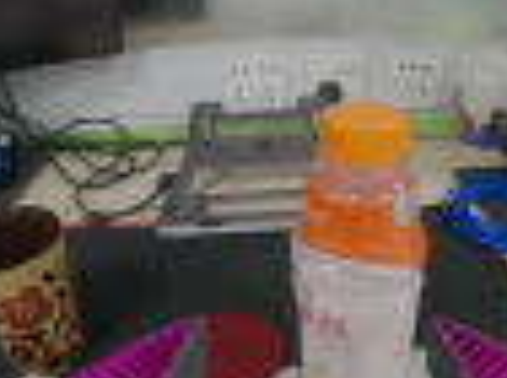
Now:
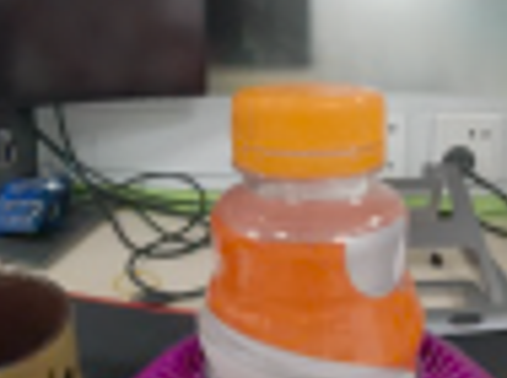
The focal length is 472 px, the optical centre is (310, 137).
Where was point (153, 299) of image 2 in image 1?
[97, 220]
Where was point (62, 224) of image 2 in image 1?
[15, 171]
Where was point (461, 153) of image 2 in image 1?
[331, 87]
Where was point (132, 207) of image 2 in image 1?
[68, 150]
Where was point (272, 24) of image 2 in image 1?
out of view
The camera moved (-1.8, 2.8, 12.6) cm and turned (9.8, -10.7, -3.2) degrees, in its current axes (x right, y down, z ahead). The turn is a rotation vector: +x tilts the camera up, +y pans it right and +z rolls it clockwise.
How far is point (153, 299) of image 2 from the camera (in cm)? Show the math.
Match in image 1: (97, 220)
Lens distortion: too large to triangulate
Depth ≈ 36.1 cm
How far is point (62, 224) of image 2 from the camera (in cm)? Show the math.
Match in image 1: (15, 171)
Lens distortion: too large to triangulate
Depth ≈ 48.9 cm
